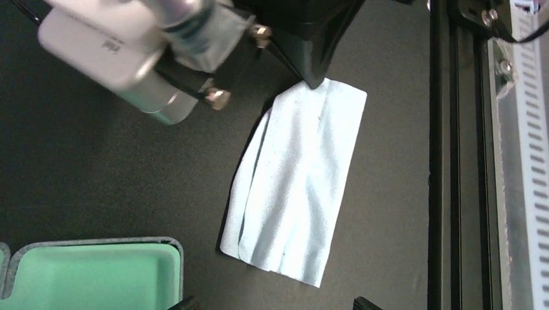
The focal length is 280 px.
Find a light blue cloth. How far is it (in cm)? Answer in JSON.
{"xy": [291, 179], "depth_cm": 17.2}
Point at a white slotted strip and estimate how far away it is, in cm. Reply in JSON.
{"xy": [531, 100], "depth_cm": 26.7}
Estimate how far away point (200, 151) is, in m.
0.162
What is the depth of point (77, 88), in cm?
14.9
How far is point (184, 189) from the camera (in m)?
0.154
